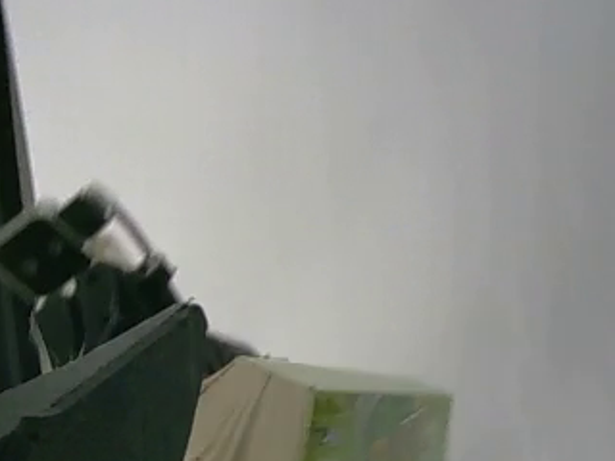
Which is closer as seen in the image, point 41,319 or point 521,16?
point 41,319

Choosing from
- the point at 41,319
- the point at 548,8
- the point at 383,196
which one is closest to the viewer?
the point at 41,319

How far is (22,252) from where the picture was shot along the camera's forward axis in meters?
0.439

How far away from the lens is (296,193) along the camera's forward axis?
2.995 ft

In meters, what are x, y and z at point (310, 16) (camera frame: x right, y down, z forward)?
(0.005, -0.246, 0.870)

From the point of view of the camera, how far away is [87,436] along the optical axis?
4.07 inches

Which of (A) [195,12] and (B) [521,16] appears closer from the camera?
(B) [521,16]

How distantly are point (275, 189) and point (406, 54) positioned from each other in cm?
22.3

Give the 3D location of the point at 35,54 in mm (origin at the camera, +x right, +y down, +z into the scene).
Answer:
(-326, -215, 971)

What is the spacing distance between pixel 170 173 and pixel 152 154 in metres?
0.031

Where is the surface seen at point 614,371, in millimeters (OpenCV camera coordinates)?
(361, 167, 847)

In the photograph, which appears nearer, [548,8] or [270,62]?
[548,8]

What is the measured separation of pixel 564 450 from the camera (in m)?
0.881

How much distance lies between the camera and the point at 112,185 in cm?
97.6

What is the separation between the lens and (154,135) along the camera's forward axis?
94.8 cm

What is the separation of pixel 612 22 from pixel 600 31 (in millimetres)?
16

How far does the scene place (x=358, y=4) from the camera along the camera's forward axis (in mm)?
852

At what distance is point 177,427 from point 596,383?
0.819m

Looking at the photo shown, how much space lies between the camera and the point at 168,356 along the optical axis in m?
0.132

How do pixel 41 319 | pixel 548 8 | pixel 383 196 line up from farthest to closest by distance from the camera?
pixel 383 196 > pixel 548 8 > pixel 41 319

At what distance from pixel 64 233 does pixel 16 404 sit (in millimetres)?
353

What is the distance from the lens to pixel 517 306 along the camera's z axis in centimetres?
86.5

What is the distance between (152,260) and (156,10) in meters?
0.575
